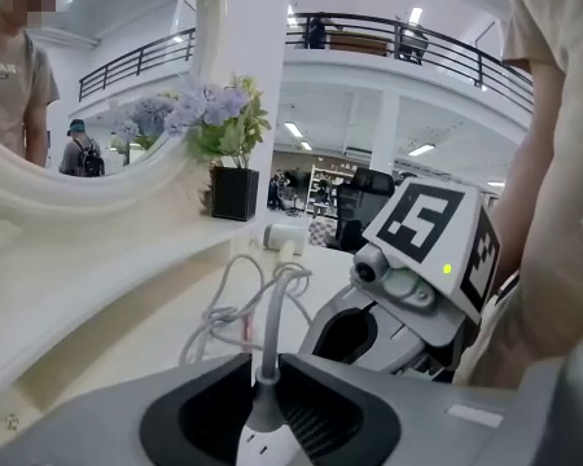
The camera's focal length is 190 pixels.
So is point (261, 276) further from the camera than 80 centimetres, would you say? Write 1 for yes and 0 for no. 0
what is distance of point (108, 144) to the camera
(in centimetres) 23.4 centimetres
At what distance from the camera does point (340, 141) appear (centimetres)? 434.0 centimetres
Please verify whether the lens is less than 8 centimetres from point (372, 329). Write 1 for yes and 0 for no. 0
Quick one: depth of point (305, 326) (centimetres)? 27.8 centimetres
